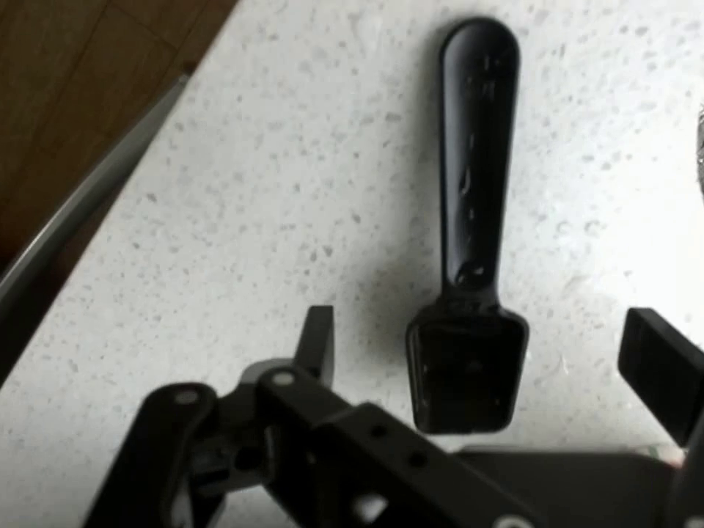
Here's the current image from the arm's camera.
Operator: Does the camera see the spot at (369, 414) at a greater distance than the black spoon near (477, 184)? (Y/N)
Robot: N
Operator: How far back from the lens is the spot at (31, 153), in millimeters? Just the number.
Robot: 1124
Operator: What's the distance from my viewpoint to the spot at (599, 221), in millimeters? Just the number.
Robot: 191
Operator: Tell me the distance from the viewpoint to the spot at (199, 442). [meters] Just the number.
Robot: 0.096
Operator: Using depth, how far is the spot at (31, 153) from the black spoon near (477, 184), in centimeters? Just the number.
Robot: 119.6
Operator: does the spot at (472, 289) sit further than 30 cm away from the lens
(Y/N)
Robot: N
